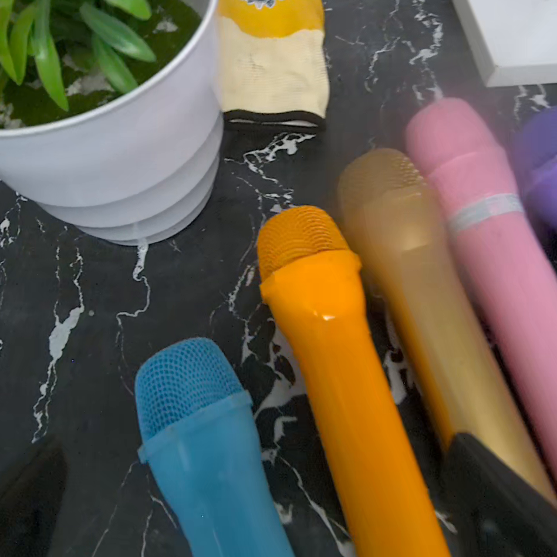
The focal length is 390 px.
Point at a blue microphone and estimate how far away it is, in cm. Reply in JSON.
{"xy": [212, 468], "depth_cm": 14.6}
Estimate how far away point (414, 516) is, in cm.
14.3
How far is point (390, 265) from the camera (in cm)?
18.7
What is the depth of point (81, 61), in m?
0.177
